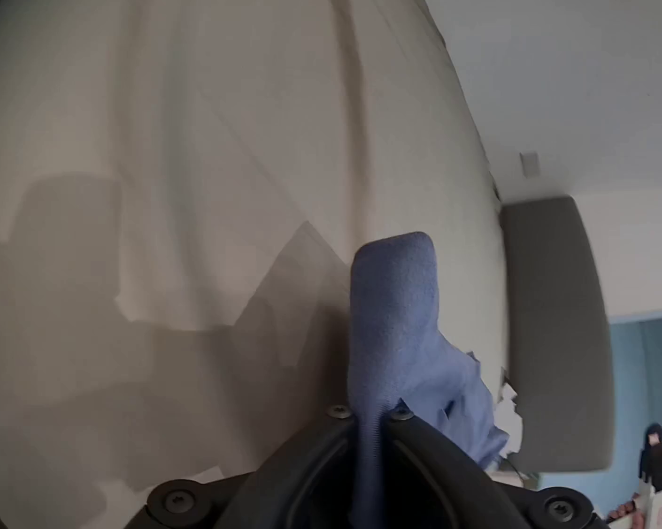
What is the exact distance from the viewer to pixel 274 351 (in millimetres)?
140

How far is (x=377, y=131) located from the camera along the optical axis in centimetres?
26.4

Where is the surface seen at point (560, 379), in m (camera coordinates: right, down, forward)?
(0.919, 0.470, 0.739)

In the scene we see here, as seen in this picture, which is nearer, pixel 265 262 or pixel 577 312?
pixel 265 262

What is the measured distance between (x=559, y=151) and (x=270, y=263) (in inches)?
64.41

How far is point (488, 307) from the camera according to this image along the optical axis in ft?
2.181

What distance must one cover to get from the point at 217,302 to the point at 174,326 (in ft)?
0.079

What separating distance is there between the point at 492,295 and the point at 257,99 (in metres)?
0.845

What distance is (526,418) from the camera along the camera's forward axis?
749mm

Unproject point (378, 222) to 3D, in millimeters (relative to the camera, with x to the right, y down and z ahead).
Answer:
(43, -39, 242)

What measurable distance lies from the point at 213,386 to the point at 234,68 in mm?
176

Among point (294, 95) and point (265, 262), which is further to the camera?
point (294, 95)

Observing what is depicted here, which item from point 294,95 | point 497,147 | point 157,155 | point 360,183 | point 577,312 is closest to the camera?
point 157,155

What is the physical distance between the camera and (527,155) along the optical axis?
1.126 metres

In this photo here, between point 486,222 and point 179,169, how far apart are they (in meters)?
0.951

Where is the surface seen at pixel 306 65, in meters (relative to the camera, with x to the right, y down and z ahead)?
(-0.027, -0.164, 0.184)

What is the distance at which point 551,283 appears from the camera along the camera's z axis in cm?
98.9

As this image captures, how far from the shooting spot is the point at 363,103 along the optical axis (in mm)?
248

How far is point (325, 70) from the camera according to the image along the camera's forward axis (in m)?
0.203

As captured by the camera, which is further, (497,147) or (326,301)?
(497,147)

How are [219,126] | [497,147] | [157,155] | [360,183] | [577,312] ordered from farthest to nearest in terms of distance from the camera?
[497,147] > [577,312] > [360,183] > [219,126] > [157,155]

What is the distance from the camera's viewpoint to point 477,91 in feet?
3.210

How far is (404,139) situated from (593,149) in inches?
58.39
